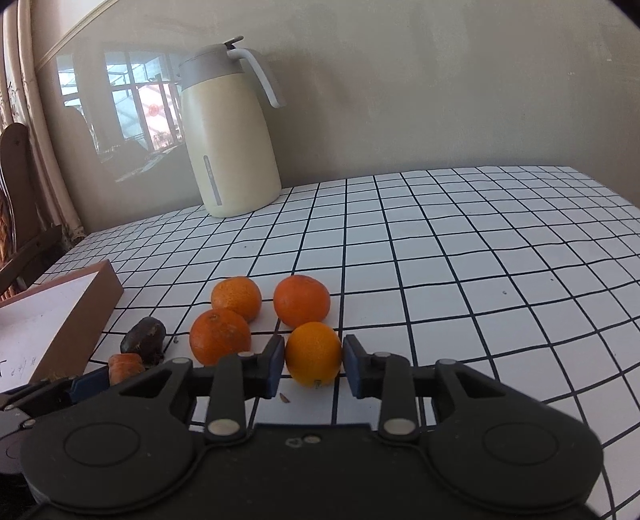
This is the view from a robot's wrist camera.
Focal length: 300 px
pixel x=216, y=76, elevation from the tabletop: 21.6 centimetres
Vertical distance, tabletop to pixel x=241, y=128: 12.7 centimetres
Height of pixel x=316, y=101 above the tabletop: 14.1 centimetres
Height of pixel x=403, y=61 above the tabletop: 19.5 centimetres
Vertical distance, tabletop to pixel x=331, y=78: 17.7 centimetres
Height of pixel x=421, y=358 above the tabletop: 0.0 centimetres
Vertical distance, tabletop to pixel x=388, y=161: 1.6 centimetres
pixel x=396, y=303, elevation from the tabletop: 0.0 centimetres
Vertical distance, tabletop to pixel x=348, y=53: 21.9 centimetres
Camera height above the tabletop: 14.5 centimetres
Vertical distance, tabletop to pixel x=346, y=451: 8.8 centimetres
